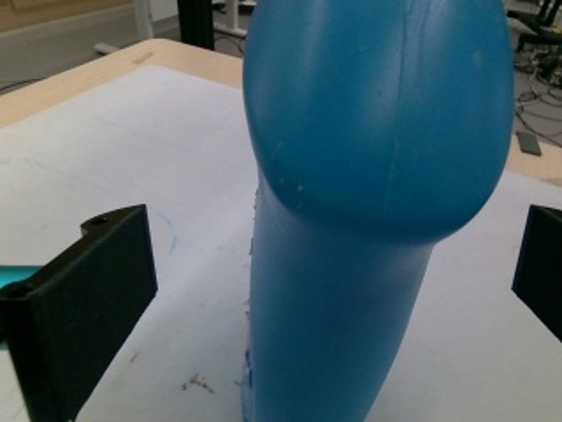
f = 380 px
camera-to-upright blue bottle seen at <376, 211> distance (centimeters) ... 5.9
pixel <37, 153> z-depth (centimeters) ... 30.1
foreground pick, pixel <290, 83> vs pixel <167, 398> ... pixel <290, 83>
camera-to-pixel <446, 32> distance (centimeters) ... 5.7
